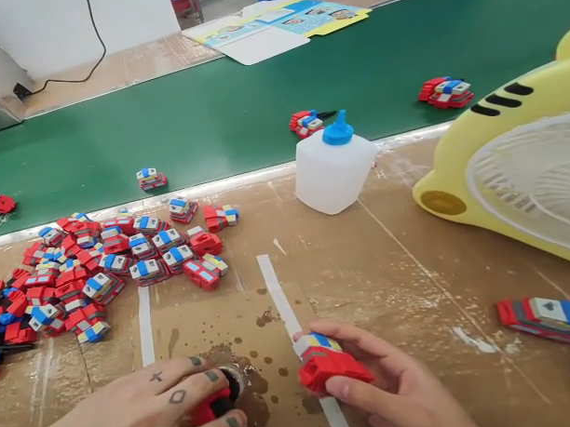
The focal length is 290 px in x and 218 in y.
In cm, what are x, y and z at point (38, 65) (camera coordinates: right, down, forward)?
(-94.0, -77.9, 82.3)

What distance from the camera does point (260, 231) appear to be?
1.464 feet

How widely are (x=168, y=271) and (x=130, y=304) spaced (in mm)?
80

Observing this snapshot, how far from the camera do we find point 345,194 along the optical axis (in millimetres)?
426

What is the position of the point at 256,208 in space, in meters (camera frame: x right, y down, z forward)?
(-0.044, -0.009, 0.468)

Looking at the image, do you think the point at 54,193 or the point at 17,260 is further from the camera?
the point at 54,193

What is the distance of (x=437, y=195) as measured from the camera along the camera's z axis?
42.8 centimetres

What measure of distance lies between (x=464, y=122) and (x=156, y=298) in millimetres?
422

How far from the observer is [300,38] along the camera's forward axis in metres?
0.80

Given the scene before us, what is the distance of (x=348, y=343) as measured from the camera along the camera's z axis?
0.34 m

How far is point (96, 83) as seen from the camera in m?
0.82

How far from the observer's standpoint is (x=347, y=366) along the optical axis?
288mm

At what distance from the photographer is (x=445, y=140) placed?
1.168ft

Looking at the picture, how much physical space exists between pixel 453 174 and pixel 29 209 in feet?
2.28

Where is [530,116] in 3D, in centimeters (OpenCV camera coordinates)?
(17.9, -10.4, 30.0)

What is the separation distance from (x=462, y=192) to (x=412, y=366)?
230 mm

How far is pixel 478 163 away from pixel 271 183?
240mm

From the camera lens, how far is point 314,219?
0.46 meters

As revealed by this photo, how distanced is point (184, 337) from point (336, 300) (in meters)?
0.19
